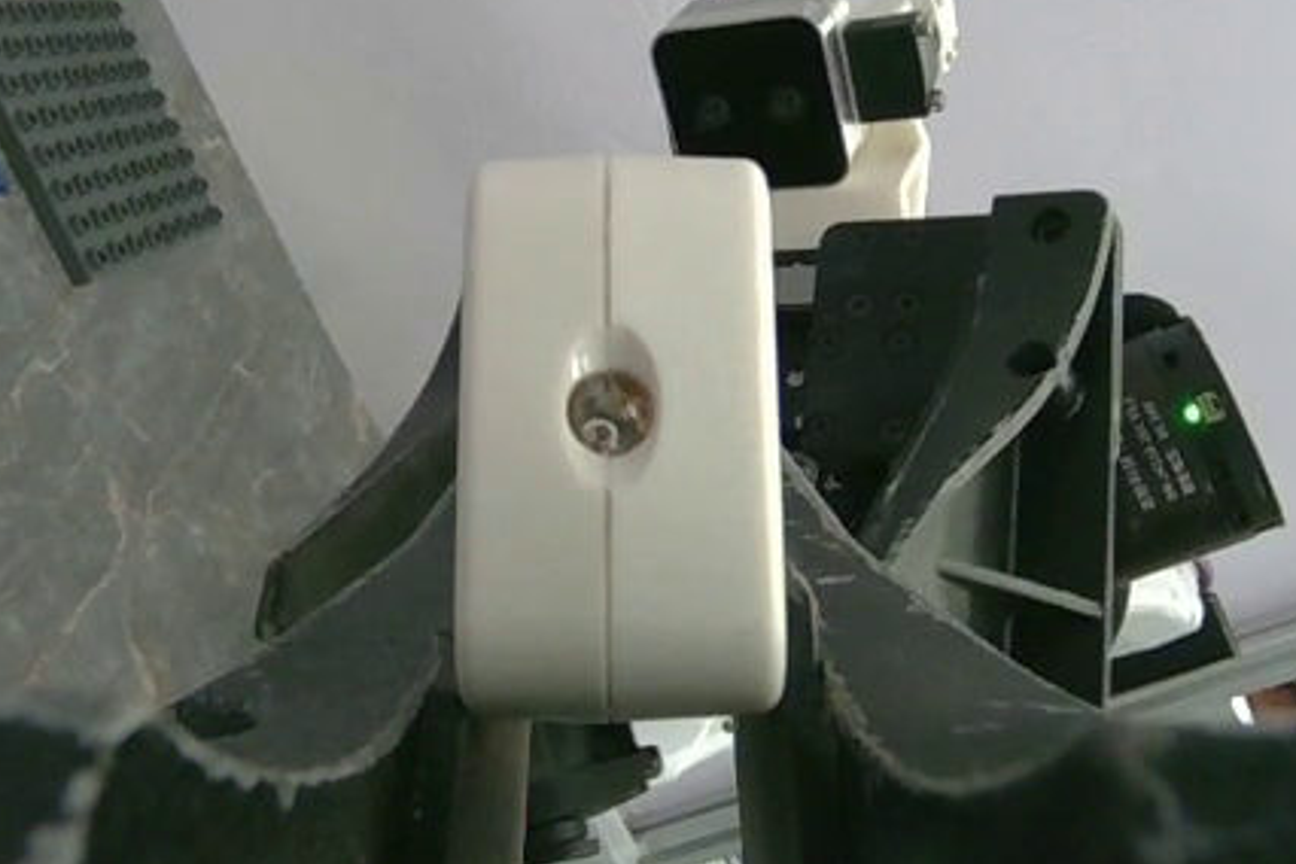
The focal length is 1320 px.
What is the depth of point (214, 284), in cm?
66.1
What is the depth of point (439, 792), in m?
0.076
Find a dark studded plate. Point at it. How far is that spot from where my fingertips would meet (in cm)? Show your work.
Where the fingertips would meet: at (633, 469), depth ≈ 14.9 cm
Dark studded plate: at (89, 141), depth ≈ 59.0 cm
Ahead = object depth − fingertip depth = 59.0 − 14.9 = 44.1 cm
Right of the fingertips ≈ -25.2 cm
Down from the fingertips ≈ -8.9 cm
Straight-line distance = √(ahead² + right² + down²) = √(44.1² + (-25.2)² + (-8.9)²) = 51.6 cm
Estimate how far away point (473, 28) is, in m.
0.769
